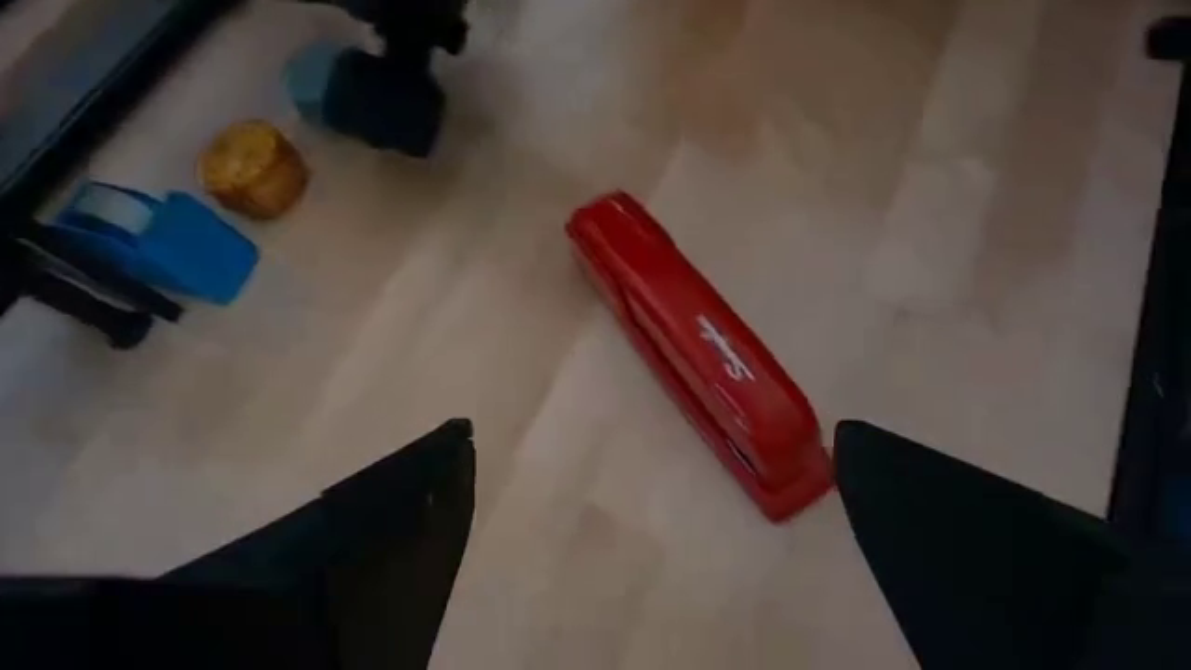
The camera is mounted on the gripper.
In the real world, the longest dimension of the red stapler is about 17.9 centimetres.
